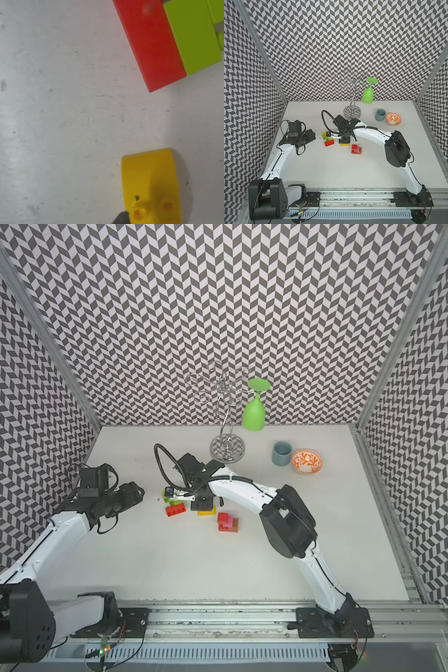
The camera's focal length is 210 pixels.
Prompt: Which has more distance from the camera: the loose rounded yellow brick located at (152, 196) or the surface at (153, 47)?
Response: loose rounded yellow brick located at (152, 196)

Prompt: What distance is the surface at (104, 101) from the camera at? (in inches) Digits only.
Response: 5.2

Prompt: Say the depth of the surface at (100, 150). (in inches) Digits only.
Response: 5.5

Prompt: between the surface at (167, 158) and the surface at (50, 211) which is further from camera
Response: surface at (50, 211)

